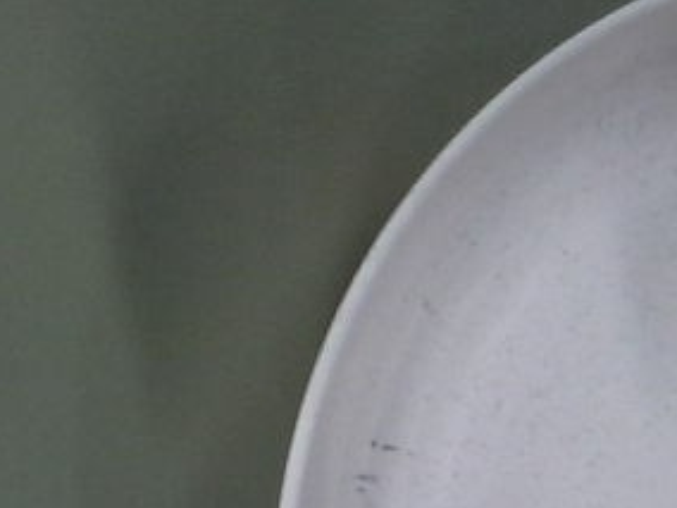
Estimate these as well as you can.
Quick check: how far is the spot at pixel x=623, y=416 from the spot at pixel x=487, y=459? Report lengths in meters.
around 0.028 meters
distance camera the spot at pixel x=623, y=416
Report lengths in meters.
around 0.227 meters
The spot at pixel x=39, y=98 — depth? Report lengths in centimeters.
around 20.1 centimeters
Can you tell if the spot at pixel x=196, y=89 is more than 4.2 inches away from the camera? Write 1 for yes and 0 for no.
1
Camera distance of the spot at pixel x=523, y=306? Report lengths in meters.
around 0.221 meters
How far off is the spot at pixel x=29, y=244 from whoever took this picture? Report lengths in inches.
around 8.0 inches
